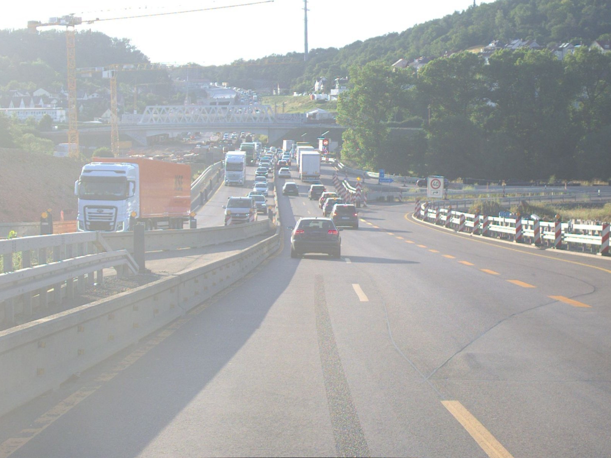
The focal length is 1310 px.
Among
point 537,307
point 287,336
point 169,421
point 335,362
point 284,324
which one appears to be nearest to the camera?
point 169,421

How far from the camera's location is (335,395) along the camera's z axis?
11649 mm

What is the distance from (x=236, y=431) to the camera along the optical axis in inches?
377

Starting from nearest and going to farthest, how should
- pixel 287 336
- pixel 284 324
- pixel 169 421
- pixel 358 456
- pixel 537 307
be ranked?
pixel 358 456 → pixel 169 421 → pixel 287 336 → pixel 284 324 → pixel 537 307

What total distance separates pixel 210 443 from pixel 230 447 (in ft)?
0.63

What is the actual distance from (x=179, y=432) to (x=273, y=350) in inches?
229

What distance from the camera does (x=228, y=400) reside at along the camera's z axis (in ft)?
36.3

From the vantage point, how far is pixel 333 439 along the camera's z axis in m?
9.25

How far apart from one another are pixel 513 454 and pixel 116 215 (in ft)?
188

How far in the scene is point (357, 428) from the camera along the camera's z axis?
970cm

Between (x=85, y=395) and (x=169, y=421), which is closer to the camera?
(x=169, y=421)

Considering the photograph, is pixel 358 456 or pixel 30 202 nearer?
pixel 358 456

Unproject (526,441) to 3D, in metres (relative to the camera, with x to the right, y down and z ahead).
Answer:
(1.56, 1.49, 9.25)

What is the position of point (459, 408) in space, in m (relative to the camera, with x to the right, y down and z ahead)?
(1.29, 1.50, 10.97)

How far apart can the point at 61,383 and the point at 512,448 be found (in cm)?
411

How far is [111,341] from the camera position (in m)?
13.4

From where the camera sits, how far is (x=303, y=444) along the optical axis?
9.09 meters

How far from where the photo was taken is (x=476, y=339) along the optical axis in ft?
55.4

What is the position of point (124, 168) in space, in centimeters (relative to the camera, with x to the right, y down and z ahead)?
(-907, -299, 6538)

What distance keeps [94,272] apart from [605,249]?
111 ft

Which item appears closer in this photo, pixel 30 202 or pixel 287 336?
pixel 287 336

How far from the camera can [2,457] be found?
27.5ft

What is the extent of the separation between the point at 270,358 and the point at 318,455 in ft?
19.0
